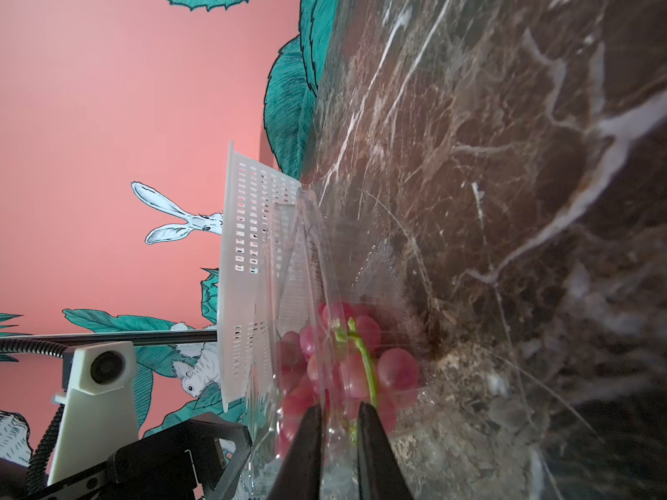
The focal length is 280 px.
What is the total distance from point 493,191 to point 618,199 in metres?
0.038

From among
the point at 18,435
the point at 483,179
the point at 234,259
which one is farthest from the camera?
the point at 18,435

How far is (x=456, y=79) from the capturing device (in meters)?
0.128

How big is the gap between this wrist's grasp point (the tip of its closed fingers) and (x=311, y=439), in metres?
0.022

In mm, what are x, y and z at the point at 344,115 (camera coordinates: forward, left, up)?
(267, -11, 118)

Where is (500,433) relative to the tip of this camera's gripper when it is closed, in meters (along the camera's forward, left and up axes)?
(0.003, -0.058, -0.008)

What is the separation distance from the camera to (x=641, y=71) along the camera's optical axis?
67mm

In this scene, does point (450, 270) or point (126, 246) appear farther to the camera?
point (126, 246)

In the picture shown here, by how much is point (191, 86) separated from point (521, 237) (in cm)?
44.0

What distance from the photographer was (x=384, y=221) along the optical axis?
18.6 cm

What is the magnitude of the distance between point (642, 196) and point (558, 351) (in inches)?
1.70

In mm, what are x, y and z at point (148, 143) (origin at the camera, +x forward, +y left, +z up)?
(442, 287, 154)

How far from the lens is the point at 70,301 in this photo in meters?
0.735

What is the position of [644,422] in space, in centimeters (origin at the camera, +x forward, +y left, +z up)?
(6.3, -7.2, -3.7)

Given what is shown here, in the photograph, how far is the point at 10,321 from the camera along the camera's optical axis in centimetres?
77.0

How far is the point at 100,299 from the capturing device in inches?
29.48

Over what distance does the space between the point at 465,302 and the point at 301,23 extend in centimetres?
37.2

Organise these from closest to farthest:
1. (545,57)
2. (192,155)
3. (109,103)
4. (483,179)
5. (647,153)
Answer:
(647,153), (545,57), (483,179), (109,103), (192,155)

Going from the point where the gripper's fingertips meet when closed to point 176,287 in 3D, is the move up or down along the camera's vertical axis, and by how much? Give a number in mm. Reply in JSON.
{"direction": "down", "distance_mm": 42}

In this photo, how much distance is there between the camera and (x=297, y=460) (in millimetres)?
67

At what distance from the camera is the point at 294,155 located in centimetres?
48.9

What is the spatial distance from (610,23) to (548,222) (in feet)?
0.161

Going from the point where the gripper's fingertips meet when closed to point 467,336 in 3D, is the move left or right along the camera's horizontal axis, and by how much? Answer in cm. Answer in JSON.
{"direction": "right", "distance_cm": 5.4}

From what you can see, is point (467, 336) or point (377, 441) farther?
point (467, 336)

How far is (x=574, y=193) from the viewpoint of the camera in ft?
0.260

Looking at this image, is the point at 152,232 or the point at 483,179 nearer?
the point at 483,179

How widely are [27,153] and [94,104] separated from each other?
0.480 feet
